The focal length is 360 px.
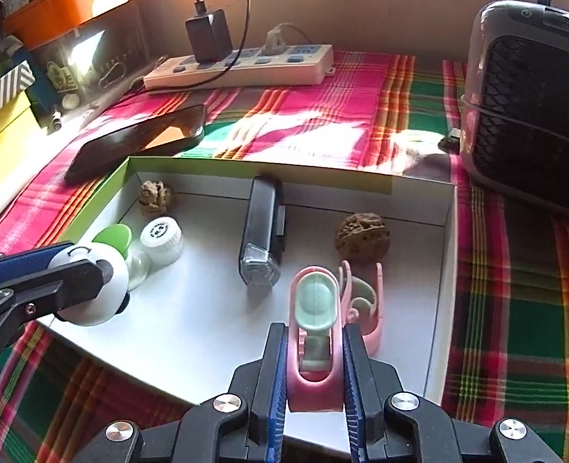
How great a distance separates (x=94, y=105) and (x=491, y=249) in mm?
578

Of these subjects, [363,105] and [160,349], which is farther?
[363,105]

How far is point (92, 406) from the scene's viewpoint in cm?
16.4

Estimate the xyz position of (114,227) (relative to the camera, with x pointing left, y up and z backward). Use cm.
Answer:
(11.0, 0.3, -21.2)

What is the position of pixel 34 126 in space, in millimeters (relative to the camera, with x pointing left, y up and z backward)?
(394, 166, -438)

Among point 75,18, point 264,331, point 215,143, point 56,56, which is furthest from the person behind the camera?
point 56,56

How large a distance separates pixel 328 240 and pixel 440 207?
70 mm

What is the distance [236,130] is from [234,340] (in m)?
0.21

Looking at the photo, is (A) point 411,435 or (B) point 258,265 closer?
(A) point 411,435

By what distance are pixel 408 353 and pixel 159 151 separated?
0.28 m

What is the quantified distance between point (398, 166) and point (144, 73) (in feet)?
1.67

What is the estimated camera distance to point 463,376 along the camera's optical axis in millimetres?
144

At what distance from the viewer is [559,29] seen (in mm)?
124

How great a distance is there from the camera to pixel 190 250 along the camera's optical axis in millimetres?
228

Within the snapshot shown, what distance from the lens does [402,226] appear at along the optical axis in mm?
208

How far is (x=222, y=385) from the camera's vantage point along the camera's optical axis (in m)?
0.16

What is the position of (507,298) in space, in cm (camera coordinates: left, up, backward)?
(-12.3, -3.6, -16.6)

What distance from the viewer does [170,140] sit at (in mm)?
317

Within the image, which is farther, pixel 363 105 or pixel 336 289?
pixel 363 105

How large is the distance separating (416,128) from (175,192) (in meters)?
0.21

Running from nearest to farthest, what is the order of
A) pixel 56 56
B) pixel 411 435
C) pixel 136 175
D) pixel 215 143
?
pixel 411 435 < pixel 136 175 < pixel 215 143 < pixel 56 56

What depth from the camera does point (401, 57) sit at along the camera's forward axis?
0.41 metres

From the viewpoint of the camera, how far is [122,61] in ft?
1.76
